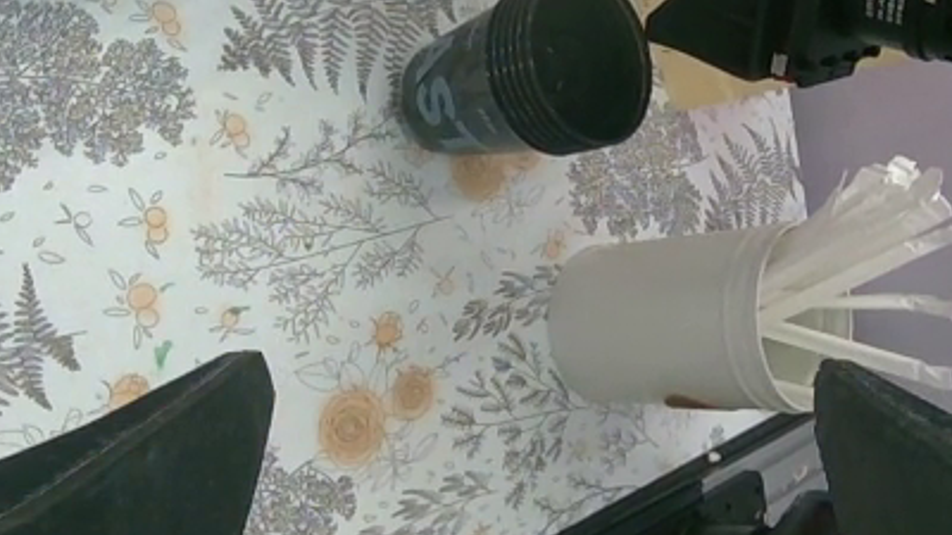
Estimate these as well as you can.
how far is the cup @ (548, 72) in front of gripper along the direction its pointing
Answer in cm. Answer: 26.9 cm.
